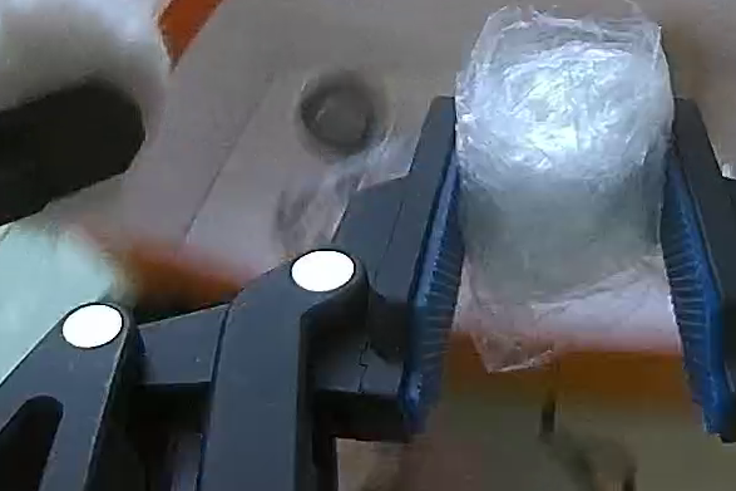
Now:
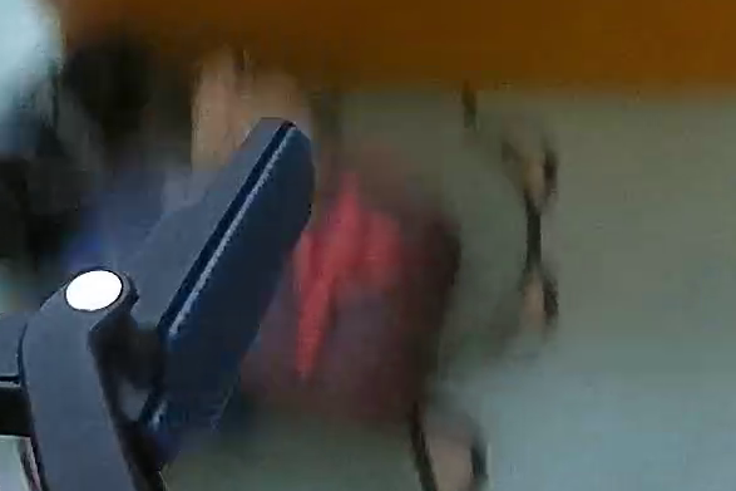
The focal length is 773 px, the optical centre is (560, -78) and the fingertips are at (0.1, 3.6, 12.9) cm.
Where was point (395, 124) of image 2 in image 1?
[472, 418]
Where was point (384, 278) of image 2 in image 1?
out of view
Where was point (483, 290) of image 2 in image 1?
out of view
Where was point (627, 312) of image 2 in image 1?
out of view
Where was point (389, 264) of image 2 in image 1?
out of view
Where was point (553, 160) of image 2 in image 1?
[632, 480]
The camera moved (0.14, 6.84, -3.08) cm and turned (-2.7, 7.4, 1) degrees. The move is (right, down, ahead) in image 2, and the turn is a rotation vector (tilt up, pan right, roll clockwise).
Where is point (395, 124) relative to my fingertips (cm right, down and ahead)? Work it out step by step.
In image 1: (472, 418)
Lens distortion: too large to triangulate
Depth by eye: about 20.9 cm
Right of the camera: about -4.6 cm
Down from the camera: about 5.7 cm
Offset = (right, down, depth) - fingertips = (-4.6, 5.7, 20.9) - (0.1, 3.6, 12.9) = (-4.7, 2.1, 8.0) cm
Would the fingertips close on that exact spot? no
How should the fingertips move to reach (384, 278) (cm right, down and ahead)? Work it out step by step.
In image 1: out of view, so can't triangulate
Depth by eye: about 14.5 cm
Right of the camera: about -3.7 cm
Down from the camera: about 7.4 cm
Offset = (right, down, depth) - fingertips = (-3.7, 7.4, 14.5) - (0.1, 3.6, 12.9) = (-3.8, 3.8, 1.6) cm
Would the fingertips close on that exact spot? no
